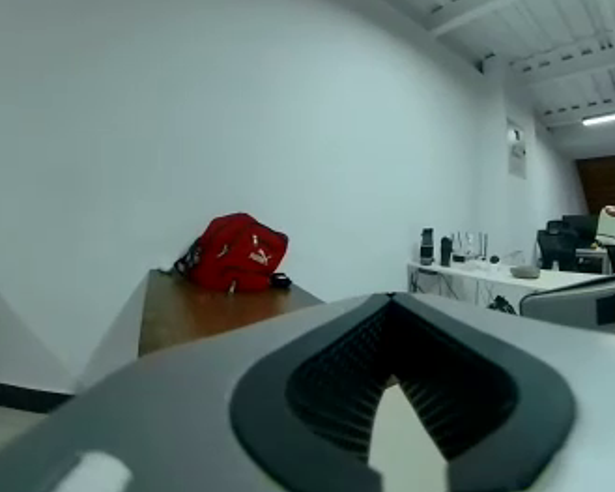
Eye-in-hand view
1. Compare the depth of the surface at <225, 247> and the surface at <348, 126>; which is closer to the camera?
The surface at <225, 247>, I think.
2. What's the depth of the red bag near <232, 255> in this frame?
The red bag near <232, 255> sits about 113 centimeters away.
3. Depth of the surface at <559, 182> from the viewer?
About 339 centimeters.
